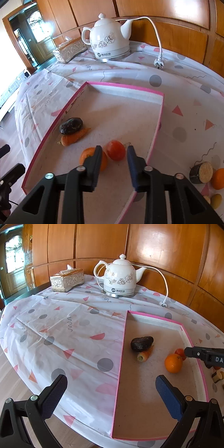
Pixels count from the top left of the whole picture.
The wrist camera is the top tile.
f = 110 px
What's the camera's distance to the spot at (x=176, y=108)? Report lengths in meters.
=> 0.191 m
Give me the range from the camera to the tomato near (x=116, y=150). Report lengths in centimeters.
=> 14.2 cm
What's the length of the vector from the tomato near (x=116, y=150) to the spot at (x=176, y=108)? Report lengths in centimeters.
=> 15.0 cm
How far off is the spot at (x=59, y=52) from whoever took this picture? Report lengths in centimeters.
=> 44.6 cm
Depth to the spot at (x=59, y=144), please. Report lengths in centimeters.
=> 19.3 cm
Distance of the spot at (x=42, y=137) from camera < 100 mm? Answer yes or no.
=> No
